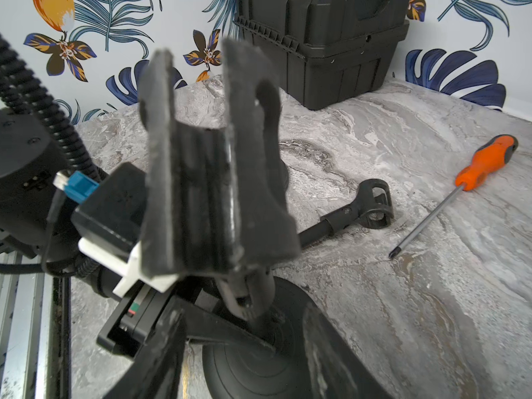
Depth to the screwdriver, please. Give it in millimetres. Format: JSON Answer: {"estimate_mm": 291}
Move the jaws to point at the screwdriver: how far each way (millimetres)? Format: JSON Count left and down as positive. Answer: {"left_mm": -319, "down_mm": -1}
